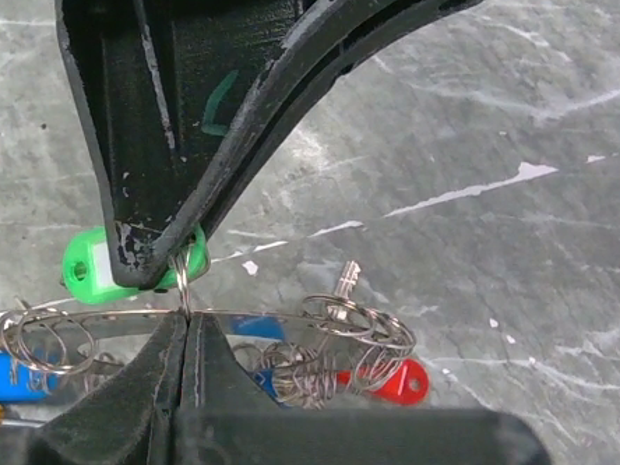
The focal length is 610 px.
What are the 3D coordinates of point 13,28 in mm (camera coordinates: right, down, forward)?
(-177, -123, 343)

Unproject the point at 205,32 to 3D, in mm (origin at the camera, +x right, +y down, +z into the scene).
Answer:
(-26, -50, 151)

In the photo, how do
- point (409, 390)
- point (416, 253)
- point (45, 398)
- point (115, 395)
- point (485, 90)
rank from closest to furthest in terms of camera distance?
point (115, 395), point (45, 398), point (409, 390), point (416, 253), point (485, 90)

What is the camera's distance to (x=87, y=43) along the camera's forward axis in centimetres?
15.1

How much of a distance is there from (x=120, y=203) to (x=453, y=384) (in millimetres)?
198

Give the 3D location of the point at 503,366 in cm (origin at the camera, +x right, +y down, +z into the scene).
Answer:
(9.1, 6.4, 30.5)

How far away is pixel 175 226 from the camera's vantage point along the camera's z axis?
15.6 cm

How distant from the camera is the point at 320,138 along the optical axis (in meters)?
0.341

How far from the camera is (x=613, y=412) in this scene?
0.997ft

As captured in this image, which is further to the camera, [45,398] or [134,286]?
[45,398]

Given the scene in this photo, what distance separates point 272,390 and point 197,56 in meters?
0.175

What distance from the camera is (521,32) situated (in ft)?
1.282

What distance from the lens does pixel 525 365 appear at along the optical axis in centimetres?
30.7

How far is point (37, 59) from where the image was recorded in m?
0.337

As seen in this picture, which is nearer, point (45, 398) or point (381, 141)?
point (45, 398)

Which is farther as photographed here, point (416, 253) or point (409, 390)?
point (416, 253)

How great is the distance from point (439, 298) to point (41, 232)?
8.05 inches

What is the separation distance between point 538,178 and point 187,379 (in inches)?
11.66

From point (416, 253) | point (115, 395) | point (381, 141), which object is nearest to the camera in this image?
point (115, 395)

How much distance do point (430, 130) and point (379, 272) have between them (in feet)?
0.302

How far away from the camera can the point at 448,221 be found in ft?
1.089

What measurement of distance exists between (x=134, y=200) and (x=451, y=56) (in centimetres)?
27.0

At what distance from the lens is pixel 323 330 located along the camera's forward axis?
29.7cm
